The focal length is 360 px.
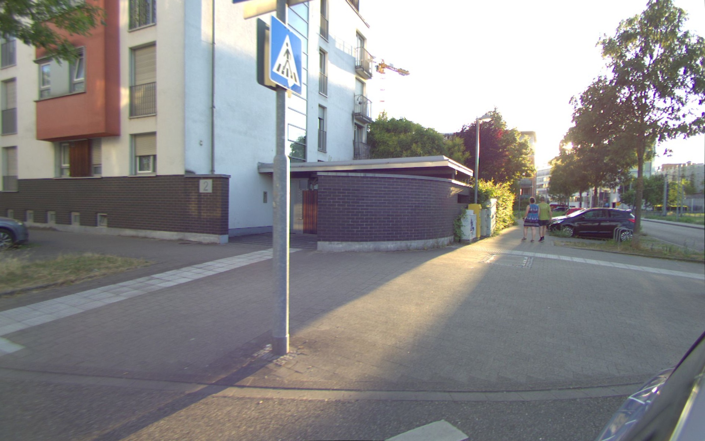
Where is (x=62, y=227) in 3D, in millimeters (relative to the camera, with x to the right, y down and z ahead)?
(-11079, 414, 14150)

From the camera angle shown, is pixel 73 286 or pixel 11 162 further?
pixel 11 162

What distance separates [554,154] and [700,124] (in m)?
24.8

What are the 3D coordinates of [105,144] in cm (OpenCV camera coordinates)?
(-851, -241, 1282)

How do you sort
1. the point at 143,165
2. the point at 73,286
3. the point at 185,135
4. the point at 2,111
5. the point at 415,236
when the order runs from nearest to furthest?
the point at 73,286 → the point at 415,236 → the point at 185,135 → the point at 143,165 → the point at 2,111

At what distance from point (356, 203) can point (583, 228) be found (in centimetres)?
1332

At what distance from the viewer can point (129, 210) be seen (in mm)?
12326

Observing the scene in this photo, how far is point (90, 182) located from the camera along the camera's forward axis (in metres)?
13.3

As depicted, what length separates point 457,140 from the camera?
905 inches

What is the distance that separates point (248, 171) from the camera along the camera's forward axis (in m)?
13.8

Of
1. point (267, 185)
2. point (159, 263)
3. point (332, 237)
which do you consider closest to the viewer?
point (159, 263)

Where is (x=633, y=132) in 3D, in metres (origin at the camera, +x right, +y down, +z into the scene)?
(10.38, -2.91, 13.22)

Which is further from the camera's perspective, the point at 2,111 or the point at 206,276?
the point at 2,111

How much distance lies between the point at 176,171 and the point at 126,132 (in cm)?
272

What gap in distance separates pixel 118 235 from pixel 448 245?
11092 mm

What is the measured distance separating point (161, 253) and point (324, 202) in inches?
160

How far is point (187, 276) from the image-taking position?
21.6ft

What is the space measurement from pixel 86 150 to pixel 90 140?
1.20ft

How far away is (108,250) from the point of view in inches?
360

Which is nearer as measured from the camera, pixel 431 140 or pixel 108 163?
pixel 108 163

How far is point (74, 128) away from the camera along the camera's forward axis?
1272 centimetres

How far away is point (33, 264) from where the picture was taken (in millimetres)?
7285

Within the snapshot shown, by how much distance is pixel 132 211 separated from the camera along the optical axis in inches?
484
